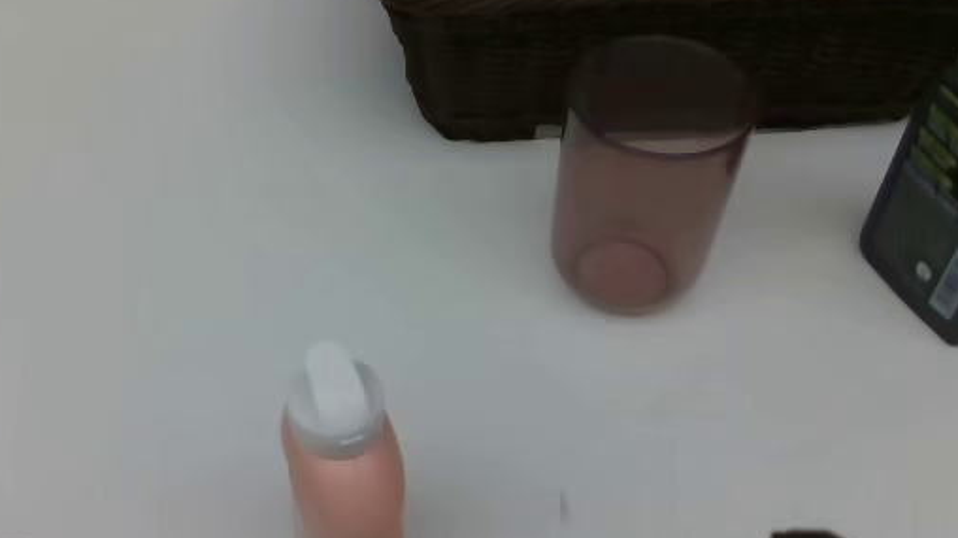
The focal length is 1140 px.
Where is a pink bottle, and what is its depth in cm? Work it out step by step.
Position in the image: (336, 431)
Edge pixels: (297, 500), (403, 487)
Apparent size = sqrt((403 - 297)**2 + (500 - 487)**2) = 107 px
True size ~ 3.2 cm
Depth = focal length * true size / apparent size = 1140 * 3.2 / 107 = 34.1 cm
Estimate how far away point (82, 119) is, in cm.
55.6
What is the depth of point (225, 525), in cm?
41.3
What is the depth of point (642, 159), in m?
0.400
